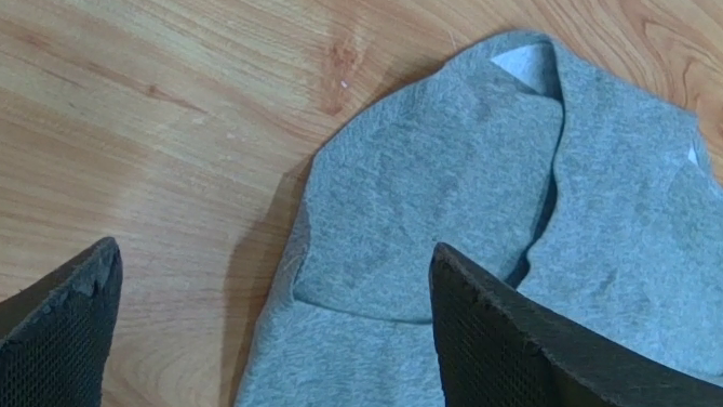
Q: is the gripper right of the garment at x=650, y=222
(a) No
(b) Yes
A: a
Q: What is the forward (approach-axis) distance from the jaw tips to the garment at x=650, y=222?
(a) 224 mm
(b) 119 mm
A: b
